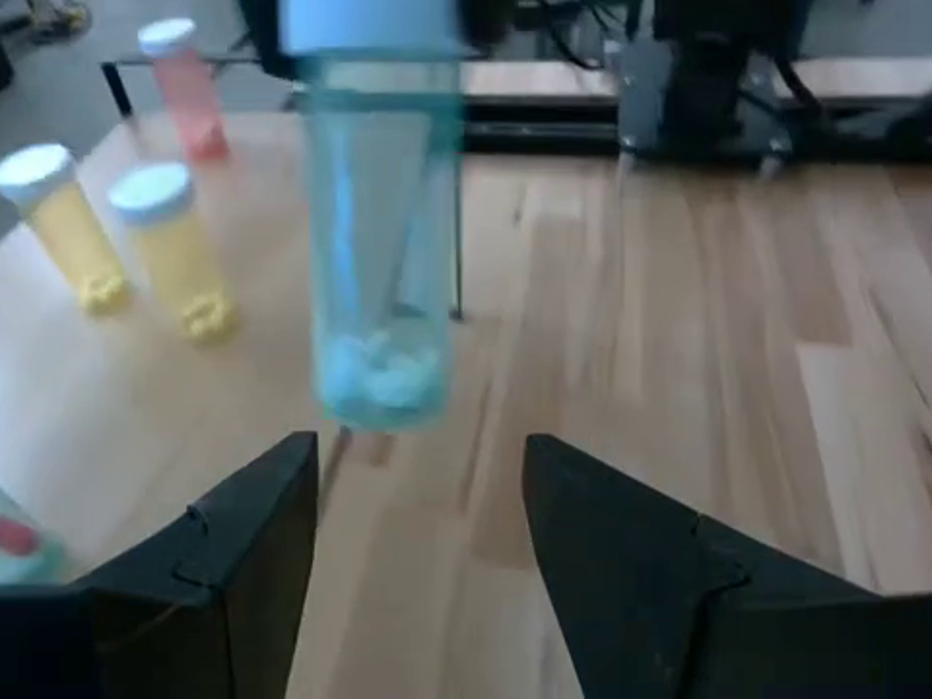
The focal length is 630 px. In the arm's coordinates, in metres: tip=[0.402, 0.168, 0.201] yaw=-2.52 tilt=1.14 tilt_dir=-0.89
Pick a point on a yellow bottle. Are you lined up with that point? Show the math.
Yellow bottle: at (152, 193)
Where the gripper would land if lowered straight down: below the picture
Offset right in the picture ≈ -0.080 m
Offset up in the picture ≈ 0.109 m
Picture right, in the arm's axes = (cos(yaw), sin(yaw)) = (cos(-2.52), sin(-2.52)) = (-0.813, -0.582)
Picture up, in the arm's axes = (-sin(yaw), cos(yaw)) = (0.582, -0.813)
Move = offset right * picture right + offset up * picture up = -0.080 * (-0.813, -0.582) + 0.109 * (0.582, -0.813) = (0.128, -0.042) m
New position = tip + move = (0.402, 0.168) + (0.128, -0.042) = (0.530, 0.126) m
Distance to move = sqrt(0.128^2 + (-0.042)^2) = 0.135 m
Lined up (within 0.02 m)? 0.135 >= 0.02, so no
